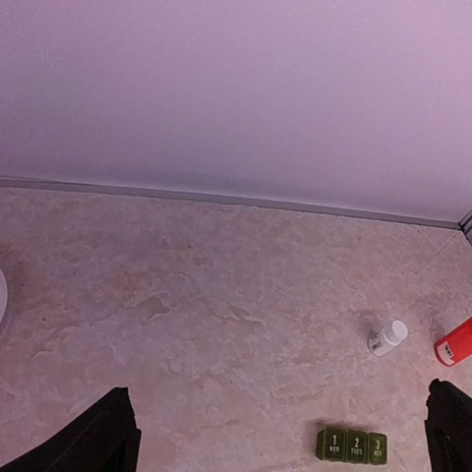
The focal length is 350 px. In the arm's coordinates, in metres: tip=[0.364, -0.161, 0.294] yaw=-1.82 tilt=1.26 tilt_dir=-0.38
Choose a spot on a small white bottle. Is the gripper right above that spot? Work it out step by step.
Small white bottle: at (394, 333)
Where the gripper would land: below the image
Offset right in the image ≈ 0.263 m
Offset up in the image ≈ 0.184 m
Image right, in the arm's axes = (cos(yaw), sin(yaw)) = (cos(-1.82), sin(-1.82)) = (-0.247, -0.969)
Image up, in the arm's axes = (-sin(yaw), cos(yaw)) = (0.969, -0.247)
Move = offset right × image right + offset up × image up = 0.263 × (-0.247, -0.969) + 0.184 × (0.969, -0.247) = (0.113, -0.300) m
Goal = tip + move = (0.364, -0.161) + (0.113, -0.300) = (0.477, -0.461) m
Length of the move = √(0.113² + (-0.300)²) = 0.321 m
Lined up (within 0.02 m)? 0.321 ≥ 0.02, so no
